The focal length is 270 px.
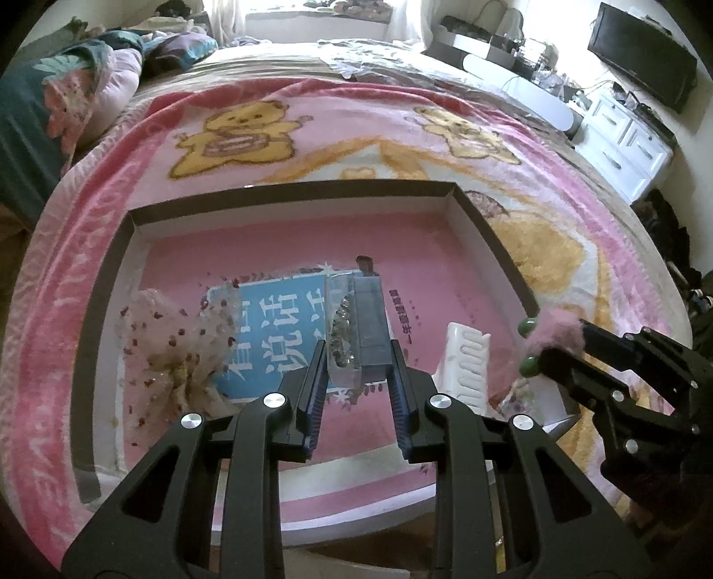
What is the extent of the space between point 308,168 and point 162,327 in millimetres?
222

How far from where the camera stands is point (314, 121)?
0.350m

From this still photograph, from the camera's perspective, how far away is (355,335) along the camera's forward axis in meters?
0.102

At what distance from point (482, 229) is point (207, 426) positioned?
8.99 inches

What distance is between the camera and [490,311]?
19.9cm

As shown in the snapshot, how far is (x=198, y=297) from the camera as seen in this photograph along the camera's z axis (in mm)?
174

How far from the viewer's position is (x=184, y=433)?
5.9cm

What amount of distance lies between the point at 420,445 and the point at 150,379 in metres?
0.134

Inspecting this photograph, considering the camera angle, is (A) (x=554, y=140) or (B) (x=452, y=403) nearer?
(B) (x=452, y=403)

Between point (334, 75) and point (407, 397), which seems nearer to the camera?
point (407, 397)

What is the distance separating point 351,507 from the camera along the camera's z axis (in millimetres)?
111

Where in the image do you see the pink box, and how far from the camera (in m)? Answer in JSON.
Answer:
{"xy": [285, 250], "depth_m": 0.207}

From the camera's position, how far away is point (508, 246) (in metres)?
0.255

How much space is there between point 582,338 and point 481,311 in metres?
0.094

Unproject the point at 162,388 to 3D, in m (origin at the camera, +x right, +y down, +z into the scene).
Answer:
(-0.101, 0.054, 0.109)

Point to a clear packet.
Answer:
(352,330)

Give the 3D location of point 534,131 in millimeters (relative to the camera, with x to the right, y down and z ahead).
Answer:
(515, -440, 578)

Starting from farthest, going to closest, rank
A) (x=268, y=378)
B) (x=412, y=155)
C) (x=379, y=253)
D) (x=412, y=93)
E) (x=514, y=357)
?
(x=412, y=93)
(x=412, y=155)
(x=379, y=253)
(x=514, y=357)
(x=268, y=378)

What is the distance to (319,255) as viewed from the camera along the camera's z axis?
208mm
